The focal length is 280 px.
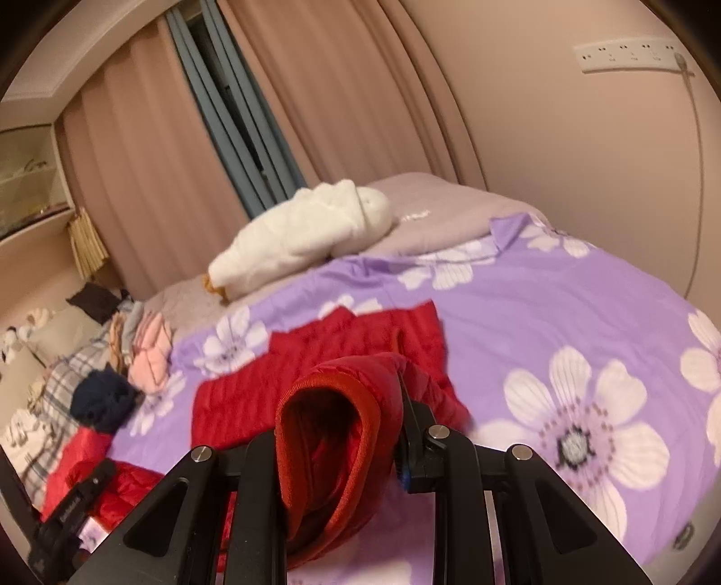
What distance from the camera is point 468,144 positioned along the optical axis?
4.117ft

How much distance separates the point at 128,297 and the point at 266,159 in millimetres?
1173

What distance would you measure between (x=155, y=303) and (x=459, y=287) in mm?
1536

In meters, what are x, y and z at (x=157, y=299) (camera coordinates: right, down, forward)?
(-1.163, -0.058, 1.302)

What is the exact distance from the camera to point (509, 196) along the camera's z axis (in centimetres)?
121.2

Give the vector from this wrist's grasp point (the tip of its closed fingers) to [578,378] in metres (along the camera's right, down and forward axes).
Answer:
(0.257, 0.044, 0.116)

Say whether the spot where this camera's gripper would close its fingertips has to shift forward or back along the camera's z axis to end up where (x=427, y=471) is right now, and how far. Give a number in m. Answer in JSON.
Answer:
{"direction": "back", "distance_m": 0.060}

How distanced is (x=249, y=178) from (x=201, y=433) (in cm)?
127.3

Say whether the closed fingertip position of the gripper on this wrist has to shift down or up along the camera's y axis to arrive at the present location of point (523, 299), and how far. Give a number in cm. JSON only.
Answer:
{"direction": "up", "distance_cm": 5.4}

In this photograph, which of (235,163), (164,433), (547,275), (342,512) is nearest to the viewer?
(342,512)

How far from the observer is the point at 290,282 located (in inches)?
28.19

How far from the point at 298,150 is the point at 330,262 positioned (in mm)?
886

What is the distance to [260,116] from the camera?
108.3 cm

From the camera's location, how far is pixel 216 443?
13.70 inches

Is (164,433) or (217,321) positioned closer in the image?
(164,433)

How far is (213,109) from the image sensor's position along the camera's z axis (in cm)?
102.0

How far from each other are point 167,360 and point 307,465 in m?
0.917

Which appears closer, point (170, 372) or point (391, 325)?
point (391, 325)

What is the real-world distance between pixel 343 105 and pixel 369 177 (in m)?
0.422

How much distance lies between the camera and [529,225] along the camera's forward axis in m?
0.558

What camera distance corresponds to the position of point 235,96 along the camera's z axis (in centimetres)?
100.3

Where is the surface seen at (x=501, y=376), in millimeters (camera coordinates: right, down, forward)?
(178, 85, 310)

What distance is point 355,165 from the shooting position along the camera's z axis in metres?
1.286

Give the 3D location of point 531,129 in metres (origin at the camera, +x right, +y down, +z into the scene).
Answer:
(0.698, -0.728, 0.788)

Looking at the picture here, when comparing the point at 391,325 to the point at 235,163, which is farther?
the point at 235,163

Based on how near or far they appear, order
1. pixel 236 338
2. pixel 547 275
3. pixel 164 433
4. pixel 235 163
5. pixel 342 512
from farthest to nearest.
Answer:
pixel 235 163 → pixel 236 338 → pixel 164 433 → pixel 547 275 → pixel 342 512

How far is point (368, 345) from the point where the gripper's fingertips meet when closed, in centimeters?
24.9
